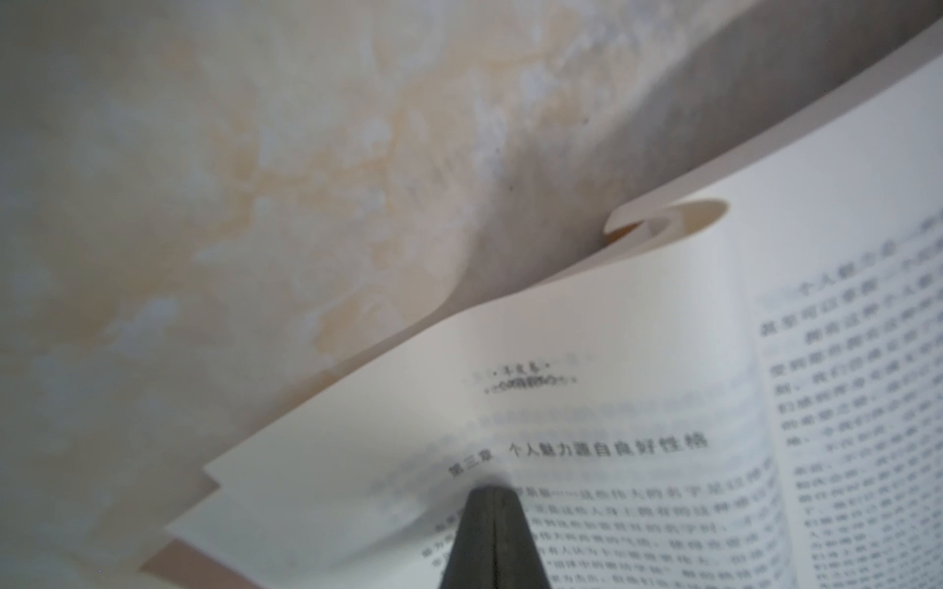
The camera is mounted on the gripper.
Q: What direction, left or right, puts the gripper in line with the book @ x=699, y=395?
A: Right.
